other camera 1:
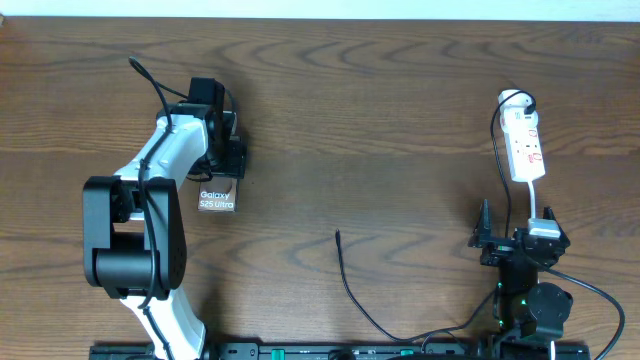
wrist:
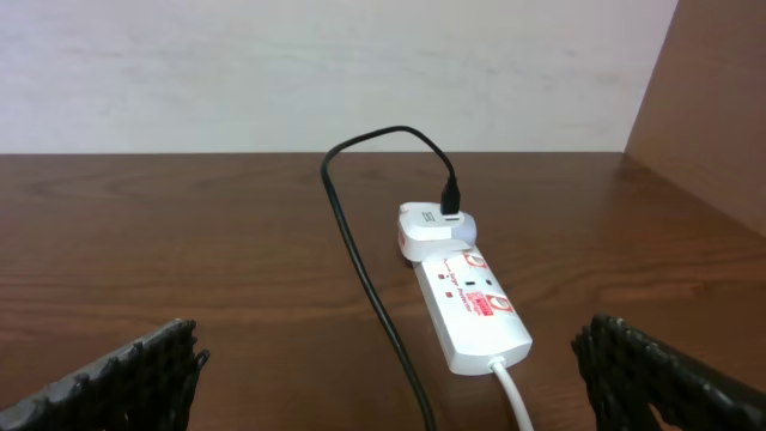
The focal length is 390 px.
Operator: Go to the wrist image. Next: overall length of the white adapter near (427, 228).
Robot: Approximately 2.7 in.
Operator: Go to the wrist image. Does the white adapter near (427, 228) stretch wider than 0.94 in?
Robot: Yes
